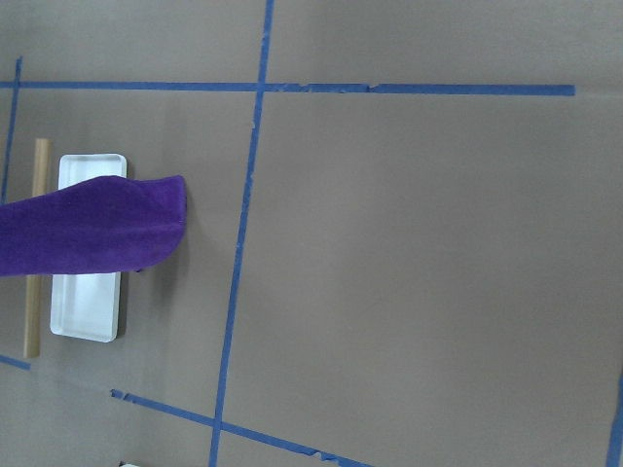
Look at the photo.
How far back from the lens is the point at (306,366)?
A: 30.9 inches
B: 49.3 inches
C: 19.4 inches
C
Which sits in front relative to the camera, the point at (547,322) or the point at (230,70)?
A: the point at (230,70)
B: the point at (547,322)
B
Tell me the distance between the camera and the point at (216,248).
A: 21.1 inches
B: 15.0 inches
A
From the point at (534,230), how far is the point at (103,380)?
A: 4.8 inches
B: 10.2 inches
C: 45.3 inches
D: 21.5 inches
D
